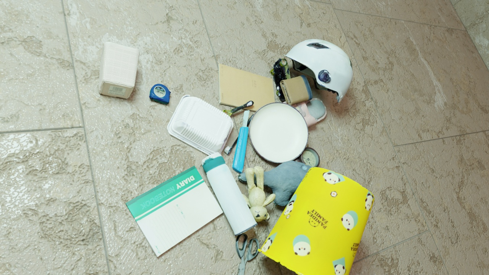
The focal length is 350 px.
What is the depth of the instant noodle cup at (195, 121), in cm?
98.6
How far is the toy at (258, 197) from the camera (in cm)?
96.6
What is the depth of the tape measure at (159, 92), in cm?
98.2
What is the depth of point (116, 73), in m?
0.87
